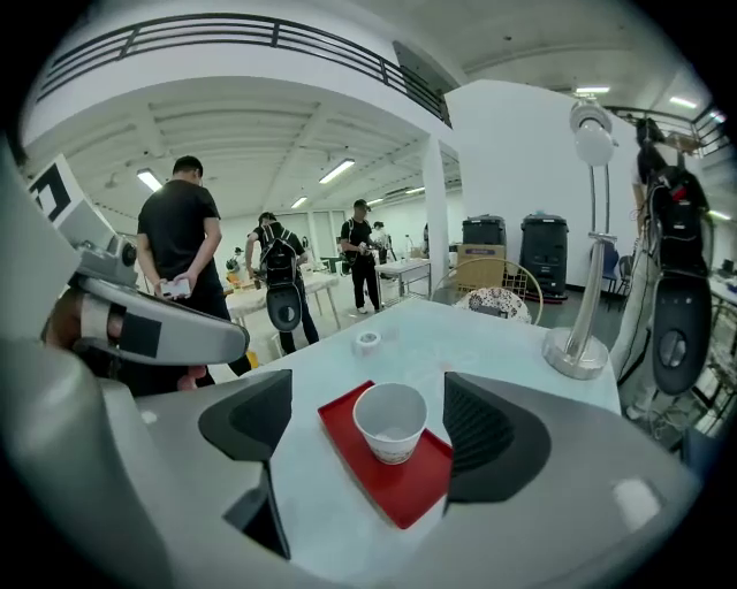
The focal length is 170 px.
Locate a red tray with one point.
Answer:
[403, 495]

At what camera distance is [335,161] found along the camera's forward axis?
116.99 inches

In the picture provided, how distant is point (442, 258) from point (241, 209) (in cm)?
551.1

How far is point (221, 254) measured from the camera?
4.35 meters

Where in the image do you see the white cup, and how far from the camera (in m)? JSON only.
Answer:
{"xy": [392, 420], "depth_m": 0.195}

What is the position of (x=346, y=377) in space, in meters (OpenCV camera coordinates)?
(-0.039, 0.170, 0.315)

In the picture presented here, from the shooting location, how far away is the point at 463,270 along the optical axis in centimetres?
215.4

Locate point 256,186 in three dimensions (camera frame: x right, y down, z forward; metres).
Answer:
(-2.539, -2.379, 3.284)

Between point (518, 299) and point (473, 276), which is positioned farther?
point (473, 276)

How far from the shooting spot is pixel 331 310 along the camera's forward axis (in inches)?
116.16

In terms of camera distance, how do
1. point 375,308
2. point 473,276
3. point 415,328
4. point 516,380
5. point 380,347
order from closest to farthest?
1. point 516,380
2. point 380,347
3. point 415,328
4. point 473,276
5. point 375,308

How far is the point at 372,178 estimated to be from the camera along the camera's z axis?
410.9 centimetres

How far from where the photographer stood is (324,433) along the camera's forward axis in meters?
0.21

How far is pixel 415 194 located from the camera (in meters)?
4.72

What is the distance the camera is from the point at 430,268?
7.739 ft

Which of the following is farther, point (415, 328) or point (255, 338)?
point (255, 338)

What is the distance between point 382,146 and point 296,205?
128.14 inches

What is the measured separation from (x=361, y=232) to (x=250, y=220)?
4.58 metres

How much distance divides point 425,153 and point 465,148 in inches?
33.25
